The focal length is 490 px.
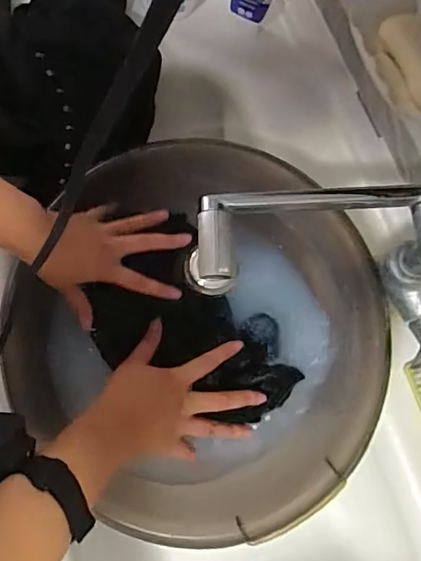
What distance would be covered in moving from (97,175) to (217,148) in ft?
0.446

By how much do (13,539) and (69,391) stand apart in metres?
0.277

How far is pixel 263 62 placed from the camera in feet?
2.012

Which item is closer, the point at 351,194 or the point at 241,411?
the point at 351,194

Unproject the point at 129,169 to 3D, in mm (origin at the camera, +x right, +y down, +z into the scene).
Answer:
(-90, -124, 524)

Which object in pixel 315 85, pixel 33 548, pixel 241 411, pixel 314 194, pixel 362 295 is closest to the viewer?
pixel 33 548

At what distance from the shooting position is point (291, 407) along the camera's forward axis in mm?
566

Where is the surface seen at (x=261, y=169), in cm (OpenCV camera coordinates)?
(5.2, -11.8, 51.2)

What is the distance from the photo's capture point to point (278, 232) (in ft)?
1.897

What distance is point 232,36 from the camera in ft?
1.993

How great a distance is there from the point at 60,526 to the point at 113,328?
23.0 cm

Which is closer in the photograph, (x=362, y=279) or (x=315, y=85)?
(x=362, y=279)

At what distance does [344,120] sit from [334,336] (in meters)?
0.257

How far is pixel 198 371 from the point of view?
509mm

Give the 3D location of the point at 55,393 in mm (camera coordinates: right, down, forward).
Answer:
(-190, 136, 591)

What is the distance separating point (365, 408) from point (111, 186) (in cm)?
33.5

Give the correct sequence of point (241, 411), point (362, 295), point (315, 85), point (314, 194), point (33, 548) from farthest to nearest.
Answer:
1. point (315, 85)
2. point (241, 411)
3. point (362, 295)
4. point (314, 194)
5. point (33, 548)

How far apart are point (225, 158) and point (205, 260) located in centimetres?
14.2

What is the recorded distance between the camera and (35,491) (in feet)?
1.143

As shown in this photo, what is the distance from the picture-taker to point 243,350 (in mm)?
543

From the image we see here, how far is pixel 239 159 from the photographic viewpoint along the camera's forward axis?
51.1cm

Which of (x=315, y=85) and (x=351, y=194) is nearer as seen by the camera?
(x=351, y=194)

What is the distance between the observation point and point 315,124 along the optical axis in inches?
23.63
